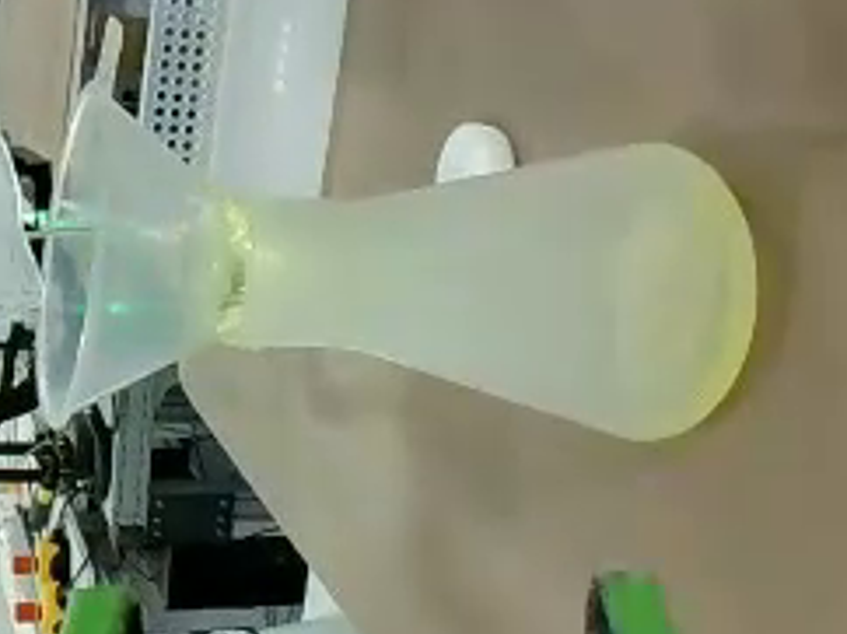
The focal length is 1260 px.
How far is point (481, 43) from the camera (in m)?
0.59
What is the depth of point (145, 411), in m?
2.07
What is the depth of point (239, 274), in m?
0.37
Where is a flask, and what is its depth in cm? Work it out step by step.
Pixel: (495, 281)
Endpoints: (218, 292), (757, 292)
Size in pixels = 757 - 218 = 539 px
True size ≈ 17.2 cm
Distance from the camera = focal length · true size / size in pixels = 1260 · 17.2 / 539 = 40.2 cm
